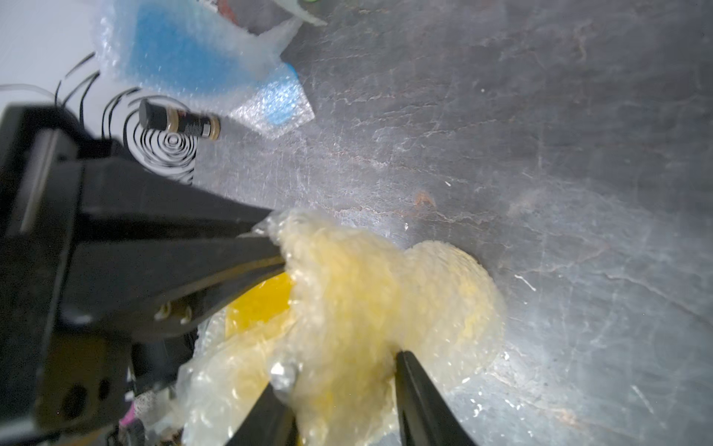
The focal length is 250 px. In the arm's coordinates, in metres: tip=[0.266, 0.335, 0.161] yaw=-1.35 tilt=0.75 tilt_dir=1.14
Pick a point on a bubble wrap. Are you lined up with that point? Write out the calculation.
Bubble wrap: pixel (169, 47)
Going straight down, the gripper lands at: (455, 279)
Error right in the picture ≈ -0.192 m
Error up in the picture ≈ 0.179 m
Picture right, in the arm's axes = (cos(yaw), sin(yaw)) = (cos(-1.35), sin(-1.35)) = (0.219, -0.976)
Picture up, in the arm's axes = (-sin(yaw), cos(yaw)) = (0.976, 0.219)
Move = error right × picture right + error up × picture up = -0.192 × (0.219, -0.976) + 0.179 × (0.976, 0.219) = (0.133, 0.227) m
Goal = tip + move = (0.266, 0.335) + (0.133, 0.227) = (0.399, 0.562) m
Distance to move = √(0.133² + 0.227²) = 0.263 m
Lined up (within 0.02 m)? 0.263 ≥ 0.02, so no
